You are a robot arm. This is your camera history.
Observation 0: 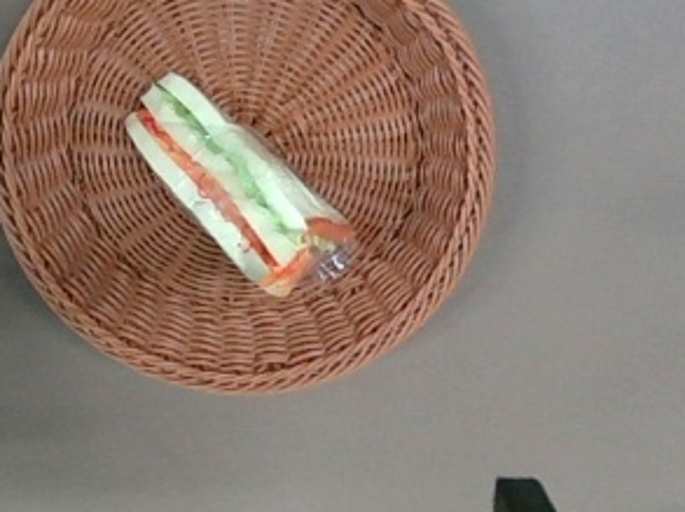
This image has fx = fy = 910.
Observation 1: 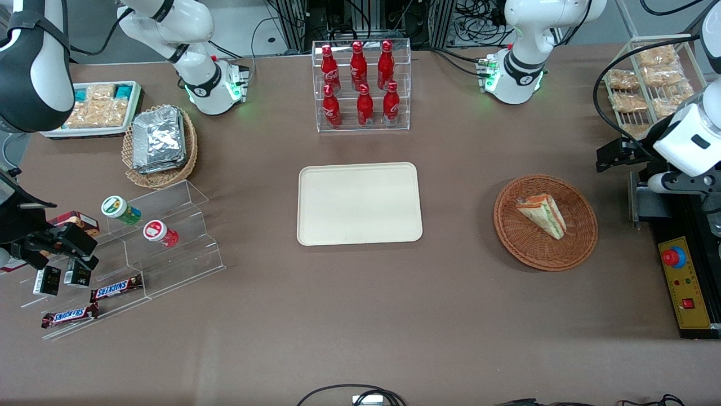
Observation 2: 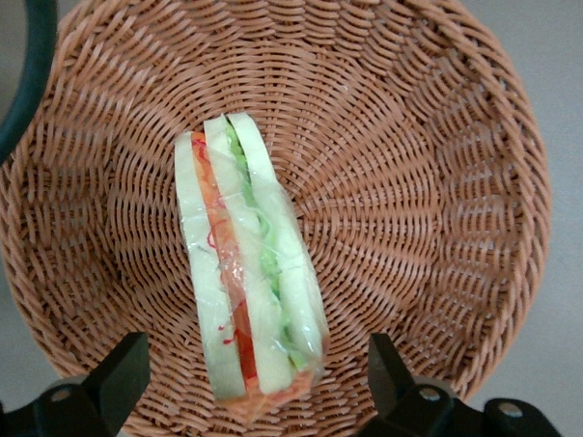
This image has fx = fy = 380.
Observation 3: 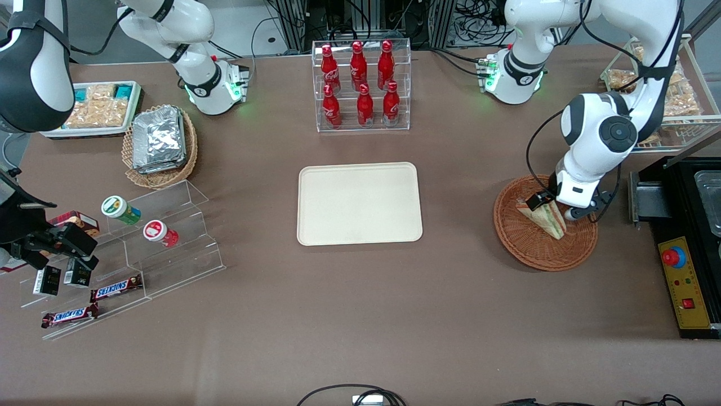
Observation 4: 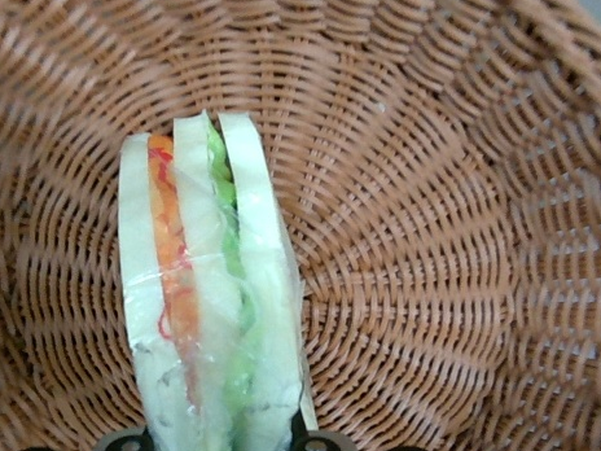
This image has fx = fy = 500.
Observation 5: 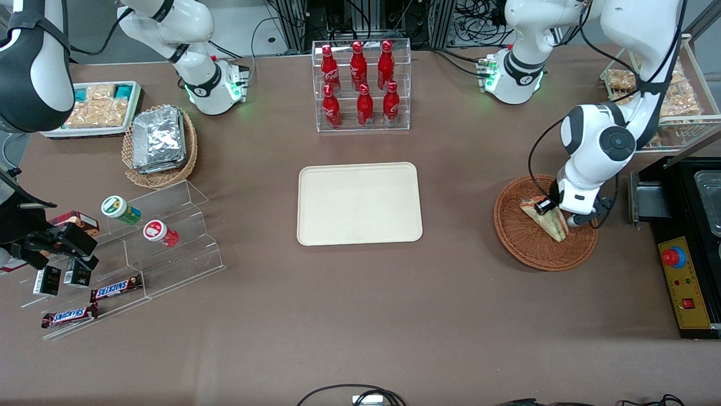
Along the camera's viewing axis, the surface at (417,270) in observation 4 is 210 mm out.
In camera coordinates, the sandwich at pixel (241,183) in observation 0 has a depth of 484 mm.
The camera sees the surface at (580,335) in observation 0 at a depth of 626 mm.
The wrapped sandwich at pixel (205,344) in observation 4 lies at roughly 126 mm from the camera.
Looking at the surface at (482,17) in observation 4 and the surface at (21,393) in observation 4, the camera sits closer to the surface at (482,17) in observation 4.
